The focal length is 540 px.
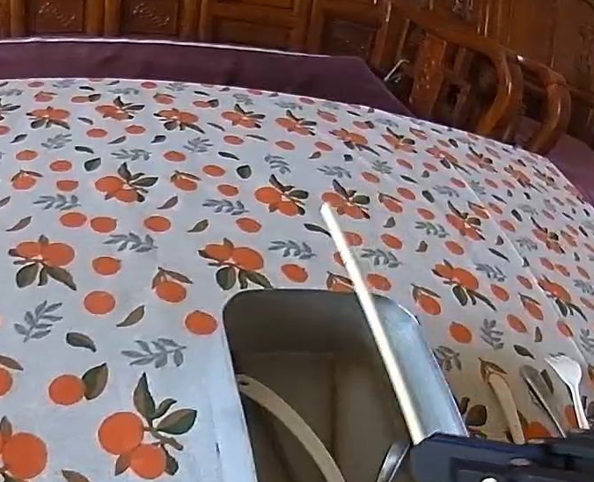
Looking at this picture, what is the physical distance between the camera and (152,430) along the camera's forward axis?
0.890 ft

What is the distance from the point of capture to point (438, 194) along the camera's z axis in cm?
60.8

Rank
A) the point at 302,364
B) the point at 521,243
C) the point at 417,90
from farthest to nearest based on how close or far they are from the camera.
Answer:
the point at 417,90 → the point at 521,243 → the point at 302,364

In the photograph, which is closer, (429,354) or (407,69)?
(429,354)

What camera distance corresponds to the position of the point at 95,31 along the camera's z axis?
117.8 centimetres

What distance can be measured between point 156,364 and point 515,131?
3.208ft

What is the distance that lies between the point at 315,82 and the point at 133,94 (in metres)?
0.600

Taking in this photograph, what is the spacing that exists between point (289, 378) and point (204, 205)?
0.617ft

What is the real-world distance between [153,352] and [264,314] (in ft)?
0.236

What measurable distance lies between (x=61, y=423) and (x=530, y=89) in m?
1.063

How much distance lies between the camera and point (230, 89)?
0.698m

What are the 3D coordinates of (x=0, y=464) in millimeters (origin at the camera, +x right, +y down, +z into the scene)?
(-148, 111, 226)

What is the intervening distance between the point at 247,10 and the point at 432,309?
41.56 inches

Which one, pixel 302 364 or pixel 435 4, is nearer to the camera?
pixel 302 364

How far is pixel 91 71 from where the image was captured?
37.89 inches

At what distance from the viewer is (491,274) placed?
1.663 ft

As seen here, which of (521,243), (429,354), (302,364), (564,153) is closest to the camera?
(429,354)

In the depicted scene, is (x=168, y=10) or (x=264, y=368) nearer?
(x=264, y=368)

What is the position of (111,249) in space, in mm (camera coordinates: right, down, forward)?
(-135, 4, 381)

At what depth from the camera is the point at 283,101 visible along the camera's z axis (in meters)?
0.705

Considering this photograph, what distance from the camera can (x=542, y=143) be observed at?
980mm

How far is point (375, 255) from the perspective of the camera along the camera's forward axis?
46.6 cm

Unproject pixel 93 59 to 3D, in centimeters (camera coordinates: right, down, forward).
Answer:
(-38.2, -38.9, 101.4)
